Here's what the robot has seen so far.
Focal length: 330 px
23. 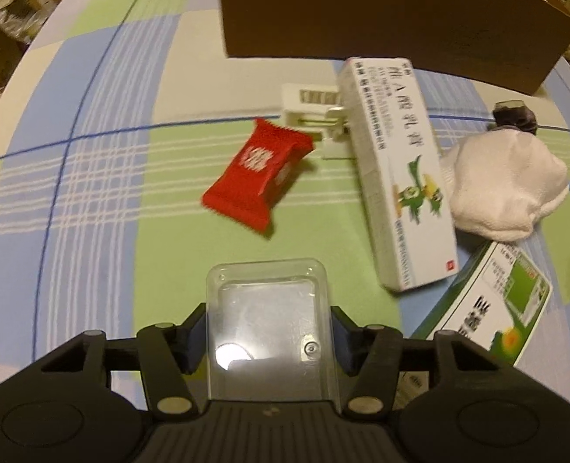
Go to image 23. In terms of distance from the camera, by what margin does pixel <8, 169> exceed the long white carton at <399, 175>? 4.0cm
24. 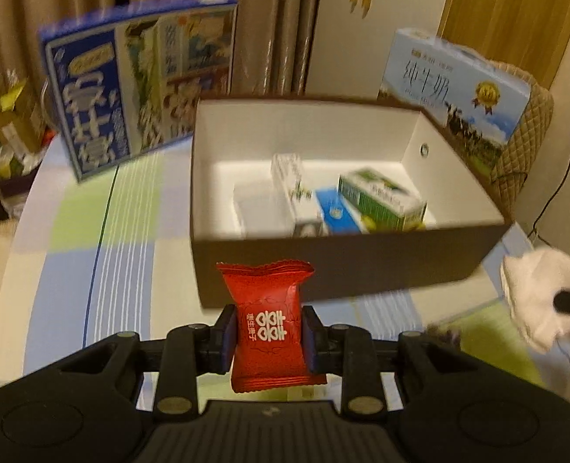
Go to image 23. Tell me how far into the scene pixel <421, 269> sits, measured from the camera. 15.5cm
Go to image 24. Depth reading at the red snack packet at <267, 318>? 13.8cm
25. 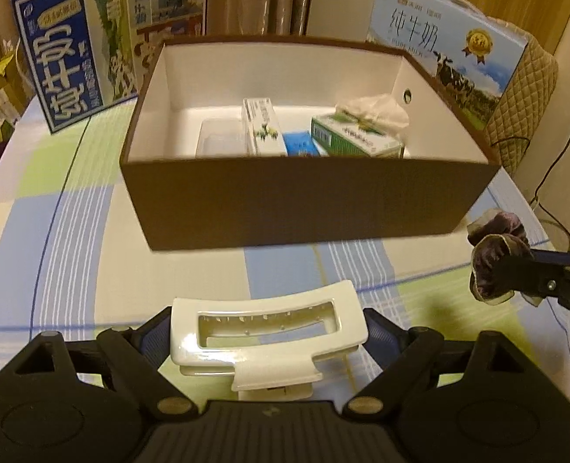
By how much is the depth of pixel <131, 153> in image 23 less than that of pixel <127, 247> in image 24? 14.7cm
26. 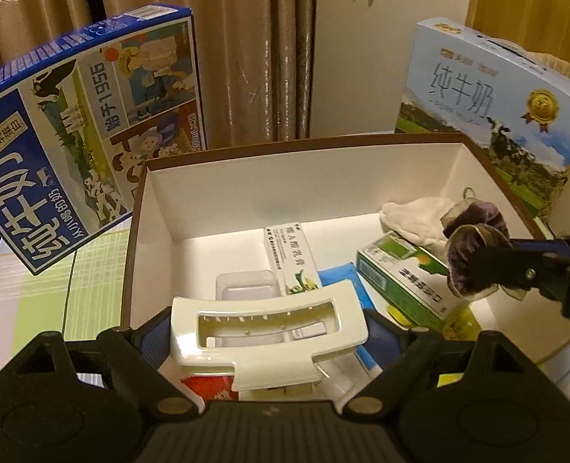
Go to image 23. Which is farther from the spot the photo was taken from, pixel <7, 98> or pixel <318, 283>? Pixel <7, 98>
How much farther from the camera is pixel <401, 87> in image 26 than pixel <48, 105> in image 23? 45.4cm
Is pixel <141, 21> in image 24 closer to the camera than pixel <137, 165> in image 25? Nope
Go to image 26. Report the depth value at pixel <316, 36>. 108.4cm
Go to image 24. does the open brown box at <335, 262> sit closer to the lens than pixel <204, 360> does Nope
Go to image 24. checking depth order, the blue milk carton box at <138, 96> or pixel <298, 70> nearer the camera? The blue milk carton box at <138, 96>
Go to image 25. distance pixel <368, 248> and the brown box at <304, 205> 10.3cm
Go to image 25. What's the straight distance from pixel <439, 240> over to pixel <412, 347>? 30.4cm
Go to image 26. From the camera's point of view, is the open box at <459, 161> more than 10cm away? Yep
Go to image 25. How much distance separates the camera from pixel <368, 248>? 33.4cm
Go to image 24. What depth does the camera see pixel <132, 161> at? 45.5cm
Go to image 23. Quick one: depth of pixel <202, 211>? 19.2cm
